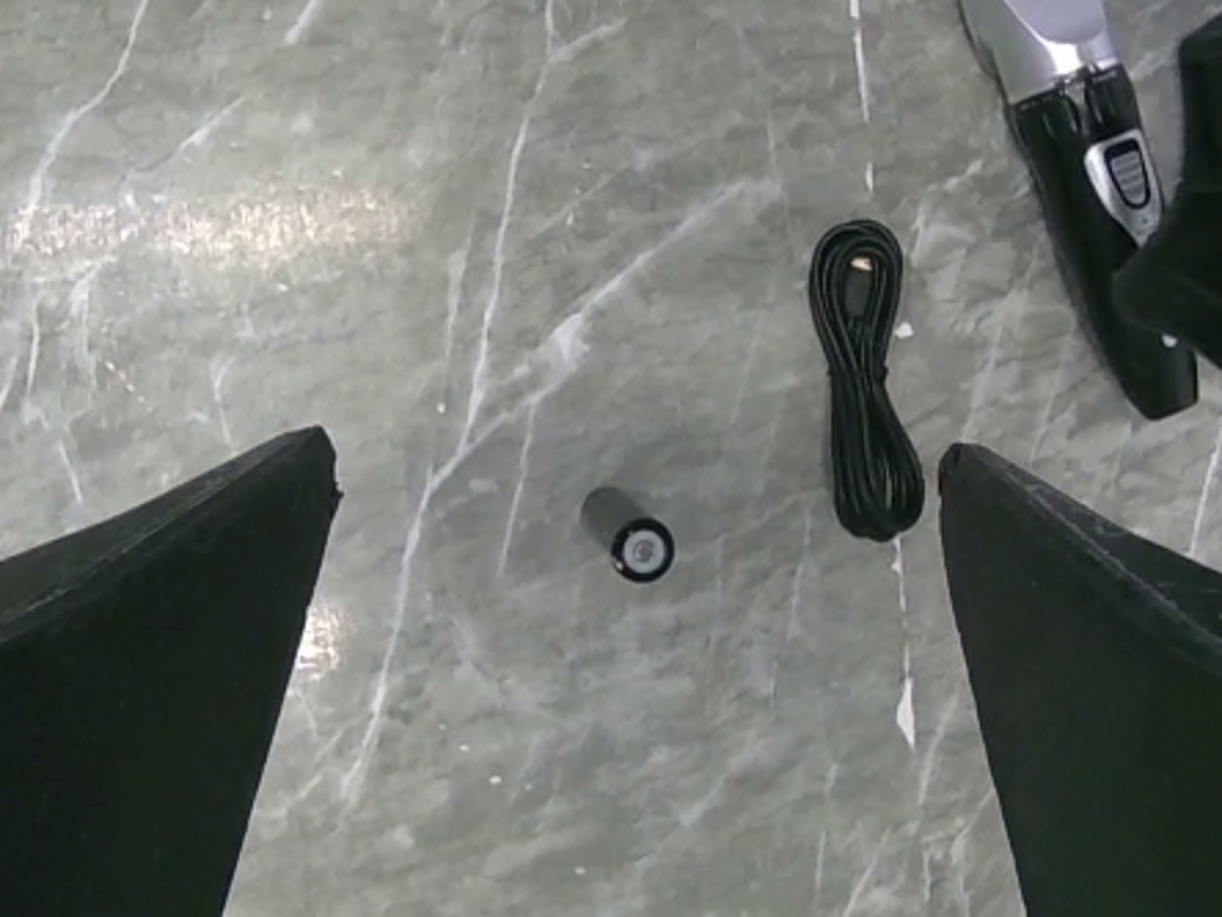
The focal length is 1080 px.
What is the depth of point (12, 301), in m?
0.33
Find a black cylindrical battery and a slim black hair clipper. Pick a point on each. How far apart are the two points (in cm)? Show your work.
Black cylindrical battery: at (639, 546), depth ≈ 30.2 cm
Slim black hair clipper: at (1030, 1), depth ≈ 36.3 cm
Gap in the image plane ≈ 21.6 cm
Depth gap = 36.3 - 30.2 = 6.1 cm
Distance = √(gap in the image plane² + depth gap²) = √(21.6² + 6.1²) = 22.4 cm
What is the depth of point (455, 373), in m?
0.36
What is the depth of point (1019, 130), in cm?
38.4
